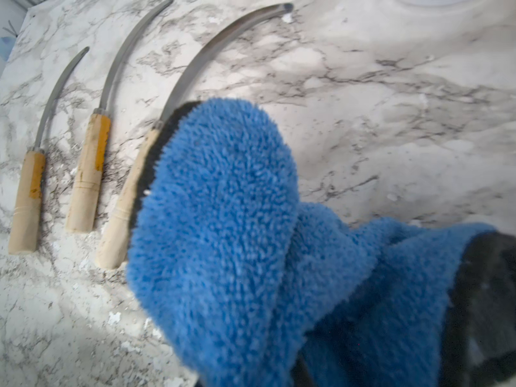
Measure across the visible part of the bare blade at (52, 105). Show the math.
Physical size ≈ 14.4 cm
Endpoints: (34, 143), (79, 52)
Size in the image = √((79 - 34)² + (143 - 52)²) = 102 px
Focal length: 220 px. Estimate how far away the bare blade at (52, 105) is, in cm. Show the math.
Depth = focal length × physical size / size in the image = 220 × 14.4 / 102 = 31.1 cm
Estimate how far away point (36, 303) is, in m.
0.25
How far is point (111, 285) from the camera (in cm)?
21.1
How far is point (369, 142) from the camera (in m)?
0.15
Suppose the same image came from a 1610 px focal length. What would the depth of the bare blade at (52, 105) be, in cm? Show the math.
Depth = focal length × physical size / size in the image = 1610 × 14.4 / 102 = 227.3 cm
